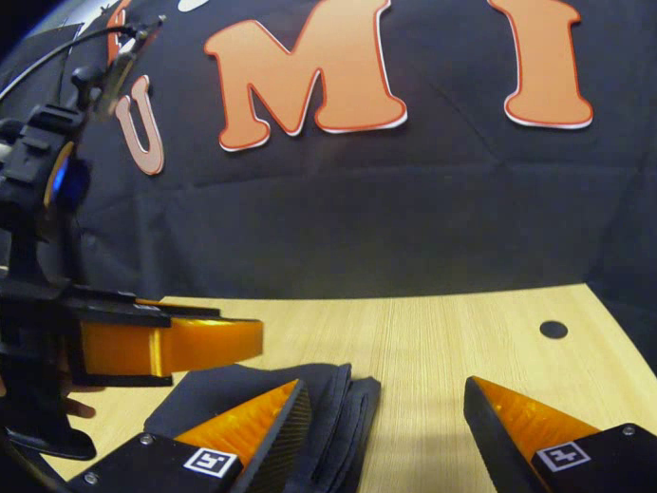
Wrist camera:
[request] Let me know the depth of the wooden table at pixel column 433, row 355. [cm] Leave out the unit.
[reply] 43.2
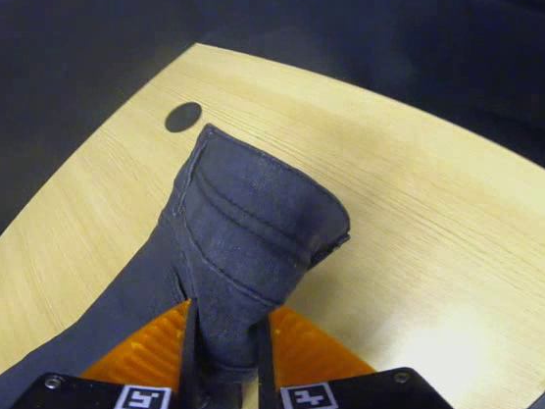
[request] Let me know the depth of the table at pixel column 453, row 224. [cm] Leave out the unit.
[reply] 23.0
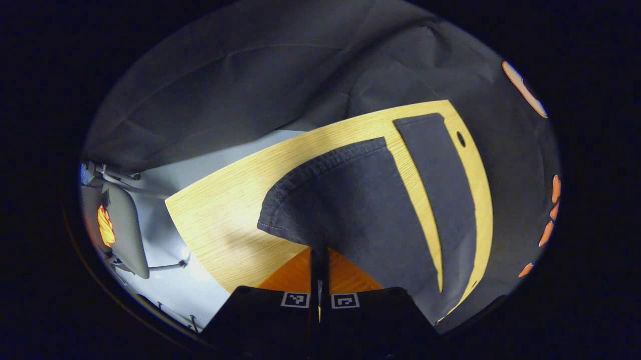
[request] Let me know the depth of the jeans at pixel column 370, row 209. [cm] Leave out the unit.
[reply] 17.8
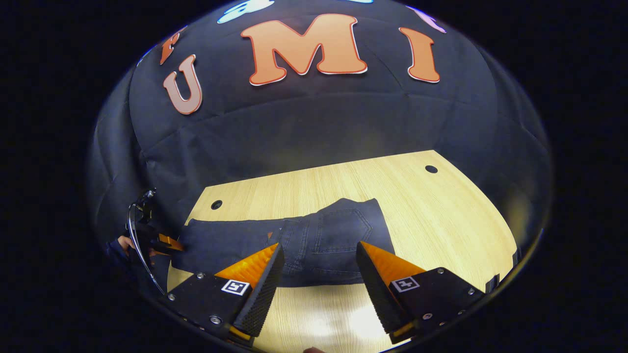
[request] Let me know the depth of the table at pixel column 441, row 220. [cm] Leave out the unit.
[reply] 31.3
